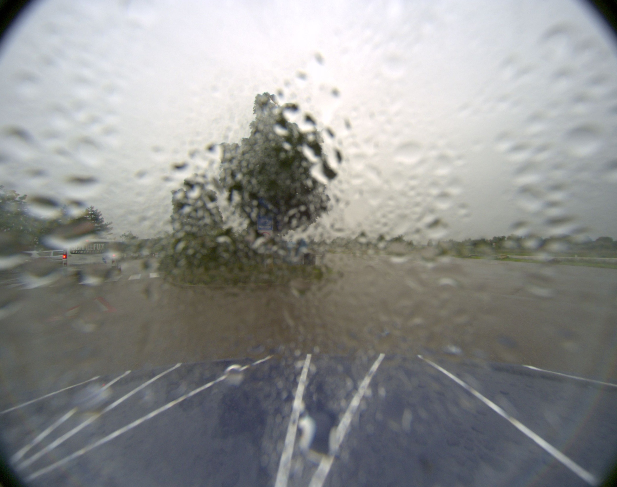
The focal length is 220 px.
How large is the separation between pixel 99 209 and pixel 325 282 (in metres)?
66.3

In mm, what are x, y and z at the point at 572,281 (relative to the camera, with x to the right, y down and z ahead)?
(10578, 1453, 8729)

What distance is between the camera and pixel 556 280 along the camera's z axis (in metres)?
9.08

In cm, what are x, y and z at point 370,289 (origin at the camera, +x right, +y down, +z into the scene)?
(214, 153, 767)

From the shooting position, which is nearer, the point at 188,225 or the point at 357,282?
the point at 357,282

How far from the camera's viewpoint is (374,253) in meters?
46.8

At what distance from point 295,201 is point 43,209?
56.5 metres

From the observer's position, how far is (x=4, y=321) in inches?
197

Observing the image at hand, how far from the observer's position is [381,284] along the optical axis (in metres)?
8.34

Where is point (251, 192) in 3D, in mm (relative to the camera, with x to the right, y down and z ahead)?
(-2125, -1964, 7972)

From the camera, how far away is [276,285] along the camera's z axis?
7.80 m

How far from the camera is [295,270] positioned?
977 centimetres

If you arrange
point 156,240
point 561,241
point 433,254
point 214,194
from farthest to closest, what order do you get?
point 561,241 > point 433,254 > point 214,194 > point 156,240

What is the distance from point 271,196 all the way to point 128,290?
21.4 feet

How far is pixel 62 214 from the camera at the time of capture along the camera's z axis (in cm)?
3932

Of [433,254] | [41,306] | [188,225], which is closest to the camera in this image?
[41,306]

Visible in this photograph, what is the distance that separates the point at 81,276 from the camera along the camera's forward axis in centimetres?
1056

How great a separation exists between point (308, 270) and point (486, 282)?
7508mm

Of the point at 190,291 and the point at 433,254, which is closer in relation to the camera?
the point at 190,291

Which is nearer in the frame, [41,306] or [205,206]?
[41,306]

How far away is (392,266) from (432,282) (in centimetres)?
692

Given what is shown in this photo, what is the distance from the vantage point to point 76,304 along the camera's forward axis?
6267 mm

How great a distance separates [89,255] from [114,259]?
2982 mm
